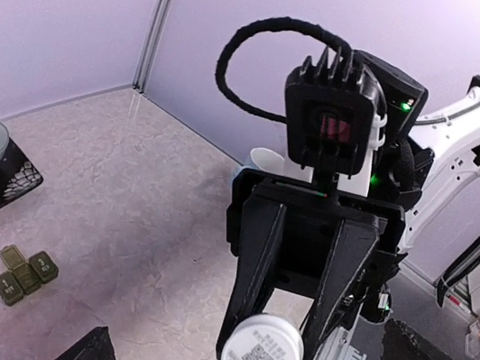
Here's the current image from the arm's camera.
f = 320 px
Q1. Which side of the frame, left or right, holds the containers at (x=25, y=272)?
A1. Left.

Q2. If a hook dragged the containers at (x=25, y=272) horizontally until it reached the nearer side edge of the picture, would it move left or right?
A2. Left.

